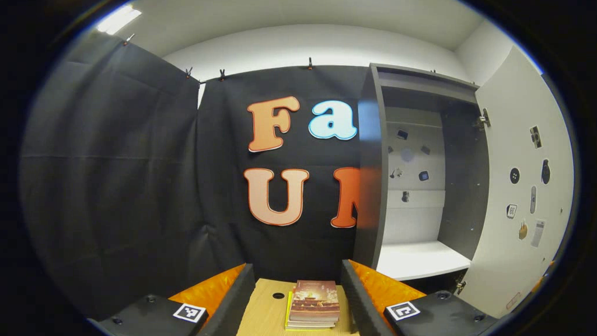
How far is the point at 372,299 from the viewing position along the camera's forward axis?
0.261ft

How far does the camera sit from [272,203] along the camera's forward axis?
90.6cm

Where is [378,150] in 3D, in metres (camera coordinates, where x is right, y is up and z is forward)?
(0.192, 0.049, 0.419)

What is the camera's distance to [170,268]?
588mm

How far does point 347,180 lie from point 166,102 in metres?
1.006

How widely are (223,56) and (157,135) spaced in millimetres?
929

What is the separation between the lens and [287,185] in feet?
2.932

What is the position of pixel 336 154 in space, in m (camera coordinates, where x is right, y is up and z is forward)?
(0.177, 0.071, 0.856)

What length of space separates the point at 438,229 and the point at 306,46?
1.421 meters

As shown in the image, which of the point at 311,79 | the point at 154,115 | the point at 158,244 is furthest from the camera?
the point at 311,79

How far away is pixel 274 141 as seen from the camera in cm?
93.4

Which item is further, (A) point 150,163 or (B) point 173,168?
(B) point 173,168

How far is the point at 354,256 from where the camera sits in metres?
0.662

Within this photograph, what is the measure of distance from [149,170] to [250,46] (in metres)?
1.212

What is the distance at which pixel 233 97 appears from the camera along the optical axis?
1018 millimetres

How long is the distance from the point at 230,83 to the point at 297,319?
140.6 cm

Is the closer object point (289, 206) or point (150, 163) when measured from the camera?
point (150, 163)

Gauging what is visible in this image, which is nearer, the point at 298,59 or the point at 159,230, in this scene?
the point at 159,230

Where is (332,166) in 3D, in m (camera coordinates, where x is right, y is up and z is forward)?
(0.157, 0.009, 0.855)

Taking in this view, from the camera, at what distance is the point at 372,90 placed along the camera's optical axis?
427 mm

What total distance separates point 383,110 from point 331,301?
2.325 feet

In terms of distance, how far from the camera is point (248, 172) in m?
0.946

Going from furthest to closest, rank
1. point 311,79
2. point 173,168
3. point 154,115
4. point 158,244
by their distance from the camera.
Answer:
1. point 311,79
2. point 173,168
3. point 154,115
4. point 158,244
